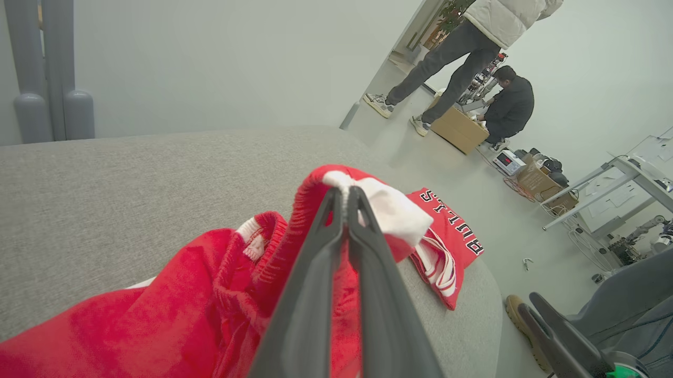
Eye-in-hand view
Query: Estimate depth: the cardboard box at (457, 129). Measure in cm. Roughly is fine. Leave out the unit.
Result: 256
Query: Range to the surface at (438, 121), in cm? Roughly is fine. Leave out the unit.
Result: 256
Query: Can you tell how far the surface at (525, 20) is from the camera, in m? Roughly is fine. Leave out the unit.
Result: 1.68
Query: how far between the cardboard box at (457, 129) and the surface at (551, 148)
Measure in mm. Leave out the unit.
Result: 1631
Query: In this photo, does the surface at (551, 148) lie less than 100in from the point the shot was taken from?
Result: No.
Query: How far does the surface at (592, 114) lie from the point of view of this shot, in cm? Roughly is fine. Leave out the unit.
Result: 286
